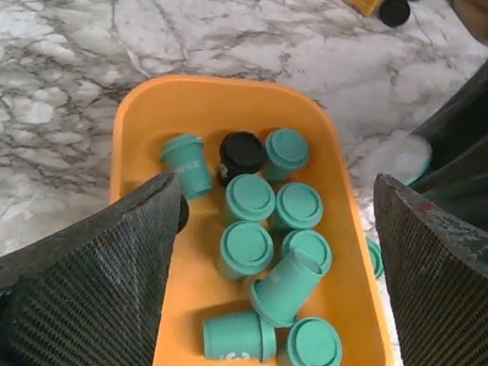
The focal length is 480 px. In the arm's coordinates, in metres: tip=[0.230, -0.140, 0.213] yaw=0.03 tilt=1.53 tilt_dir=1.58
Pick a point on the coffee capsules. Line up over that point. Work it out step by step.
Coffee capsules: at (256, 245)
Where the gripper would land: (166, 338)
Gap right in the image ≈ 0.047 m
Gap up in the image ≈ 0.053 m
Image right, in the arm's axes = (cos(yaw), sin(yaw)) = (cos(0.03), sin(0.03)) = (1.000, 0.030)
Image up, in the arm's axes = (-sin(yaw), cos(yaw)) = (-0.030, 1.000)
Move = gap right * image right + gap up * image up = 0.047 * (1.000, 0.030) + 0.053 * (-0.030, 1.000) = (0.045, 0.054) m
New position = tip + move = (0.230, -0.140) + (0.045, 0.054) = (0.275, -0.086) m
Distance to move = sqrt(0.045^2 + 0.054^2) = 0.070 m
Lined up before moving (within 0.02 m)? 0.070 >= 0.02, so no
